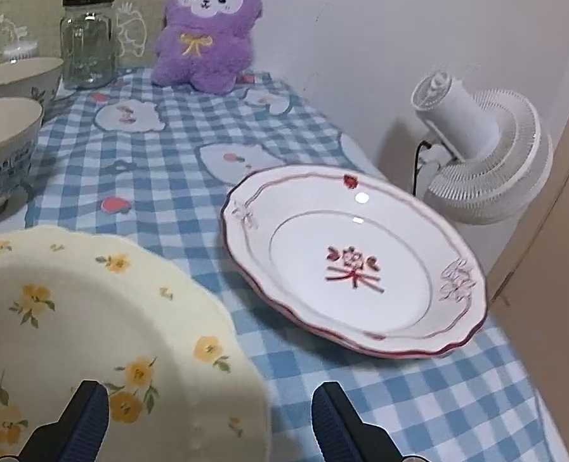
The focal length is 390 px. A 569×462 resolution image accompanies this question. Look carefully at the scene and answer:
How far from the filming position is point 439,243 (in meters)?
0.272

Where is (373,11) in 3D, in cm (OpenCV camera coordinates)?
(17.9, -40.4, 62.8)

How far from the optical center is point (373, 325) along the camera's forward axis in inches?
8.61

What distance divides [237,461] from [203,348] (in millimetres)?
46

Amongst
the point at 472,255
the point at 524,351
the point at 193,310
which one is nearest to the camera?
the point at 193,310

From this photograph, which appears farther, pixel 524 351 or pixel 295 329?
pixel 524 351

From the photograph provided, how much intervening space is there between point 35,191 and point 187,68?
300mm

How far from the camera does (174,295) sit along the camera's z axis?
0.516 ft

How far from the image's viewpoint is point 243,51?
1.634 feet

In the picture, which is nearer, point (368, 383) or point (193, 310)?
point (193, 310)

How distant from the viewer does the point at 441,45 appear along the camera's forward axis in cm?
70.7

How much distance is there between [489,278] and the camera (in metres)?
1.210

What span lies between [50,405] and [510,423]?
247 mm

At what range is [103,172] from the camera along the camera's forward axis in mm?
301

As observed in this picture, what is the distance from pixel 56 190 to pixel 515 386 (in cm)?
36.0

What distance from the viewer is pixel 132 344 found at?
0.145m

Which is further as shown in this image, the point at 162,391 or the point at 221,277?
the point at 221,277

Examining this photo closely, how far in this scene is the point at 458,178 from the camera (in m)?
0.656

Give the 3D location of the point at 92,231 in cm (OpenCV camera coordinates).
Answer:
(-12.7, -0.3, 23.8)

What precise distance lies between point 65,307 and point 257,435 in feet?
0.340

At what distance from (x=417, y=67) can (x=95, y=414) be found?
0.819 metres

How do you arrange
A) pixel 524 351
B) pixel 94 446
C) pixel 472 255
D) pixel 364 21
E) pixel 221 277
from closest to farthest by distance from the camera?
pixel 94 446 → pixel 221 277 → pixel 472 255 → pixel 364 21 → pixel 524 351

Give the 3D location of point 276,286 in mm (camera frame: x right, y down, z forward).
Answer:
(-4, 27, 191)
